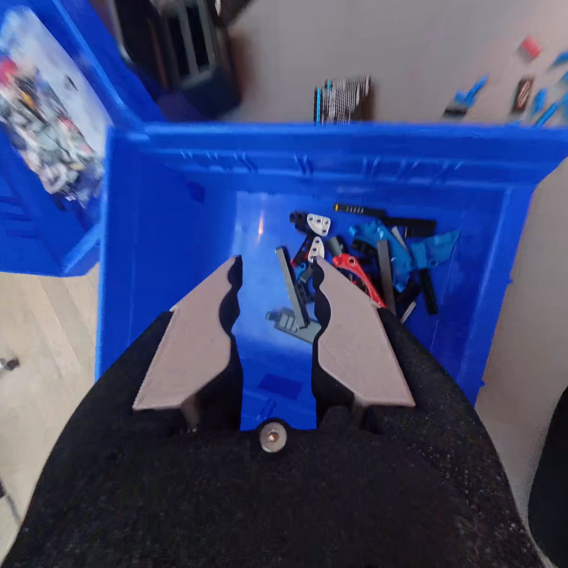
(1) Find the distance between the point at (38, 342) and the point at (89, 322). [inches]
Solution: 17.3 inches
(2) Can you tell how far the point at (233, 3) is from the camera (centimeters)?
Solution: 24.1 centimeters
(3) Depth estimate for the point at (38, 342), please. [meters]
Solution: 1.385 meters
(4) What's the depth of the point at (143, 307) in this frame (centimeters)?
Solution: 22.8 centimeters
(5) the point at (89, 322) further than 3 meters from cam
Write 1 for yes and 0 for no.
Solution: 0
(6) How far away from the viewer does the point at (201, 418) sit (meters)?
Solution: 0.065 meters
